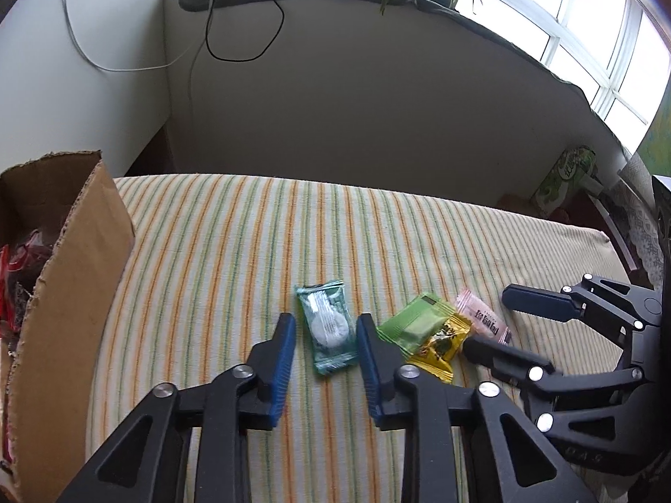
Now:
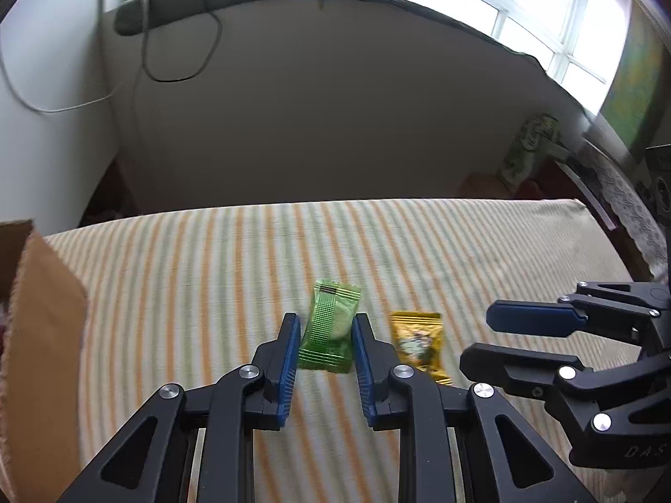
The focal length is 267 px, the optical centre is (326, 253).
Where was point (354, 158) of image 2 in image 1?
[396, 162]
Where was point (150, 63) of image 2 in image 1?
[211, 40]
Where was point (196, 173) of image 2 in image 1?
[241, 152]
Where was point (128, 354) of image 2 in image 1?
[168, 291]
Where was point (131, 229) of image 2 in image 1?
[188, 182]
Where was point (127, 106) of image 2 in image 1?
[183, 78]
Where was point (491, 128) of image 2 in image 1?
[531, 152]
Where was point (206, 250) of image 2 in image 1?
[260, 210]
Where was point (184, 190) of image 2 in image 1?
[227, 166]
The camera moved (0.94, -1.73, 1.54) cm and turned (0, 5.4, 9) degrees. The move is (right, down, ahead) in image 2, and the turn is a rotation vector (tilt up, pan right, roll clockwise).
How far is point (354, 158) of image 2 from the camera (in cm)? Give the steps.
In image 1: (396, 162)
Lens distortion: small
With the camera's turn undone = (396, 162) rotated by (0, -5.4, -9) degrees = (355, 156)
Disparity in y = 156 - 158 = -2 px, too small to triangulate
Estimated depth ≈ 60.6 cm
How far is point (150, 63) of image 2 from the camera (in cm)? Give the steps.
In image 1: (211, 40)
Lens distortion: too large to triangulate
Estimated depth ≈ 30.9 cm
